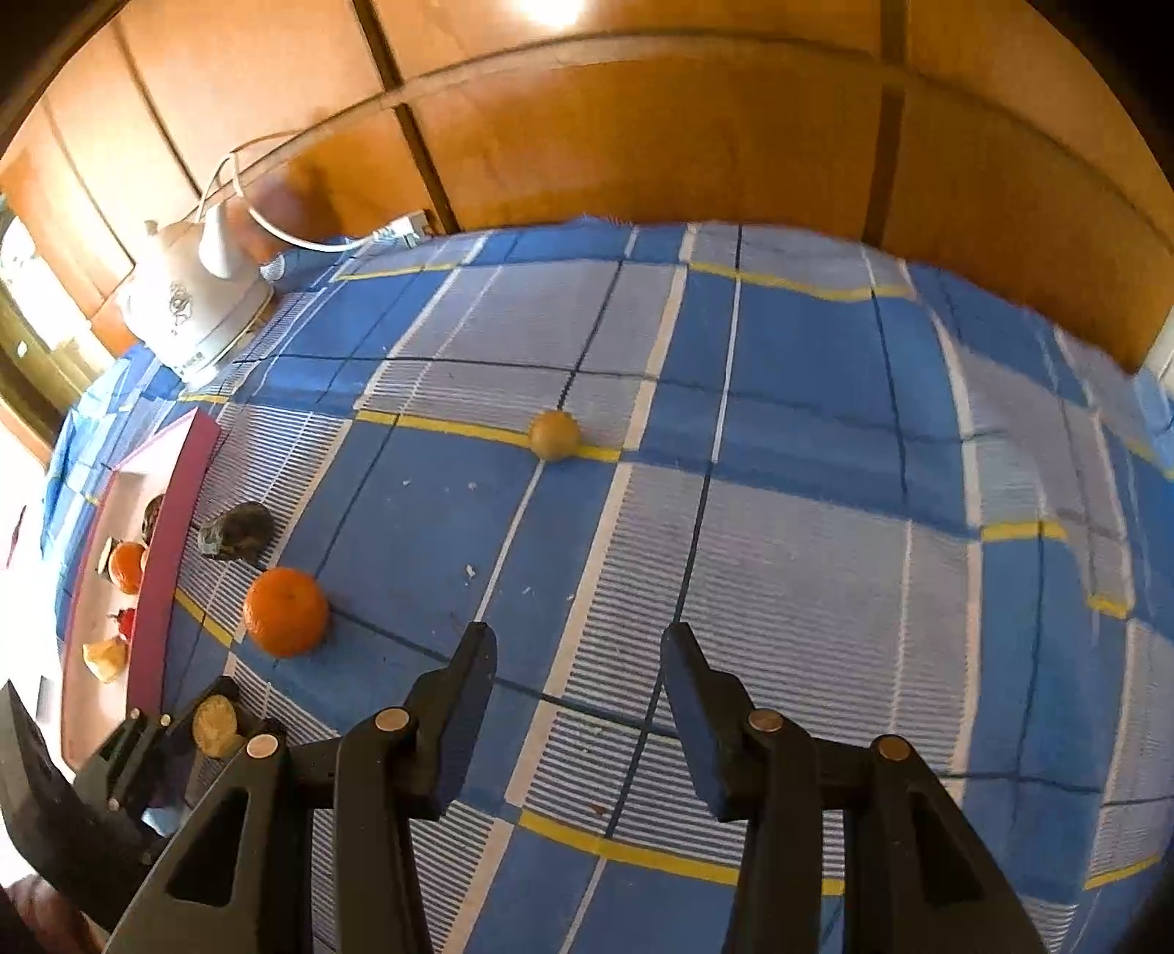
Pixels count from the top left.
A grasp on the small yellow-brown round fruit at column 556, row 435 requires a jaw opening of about 2.3 cm.
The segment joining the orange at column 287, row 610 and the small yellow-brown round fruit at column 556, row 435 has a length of 14.2 cm.
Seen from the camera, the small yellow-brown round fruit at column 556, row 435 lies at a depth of 19.6 cm.
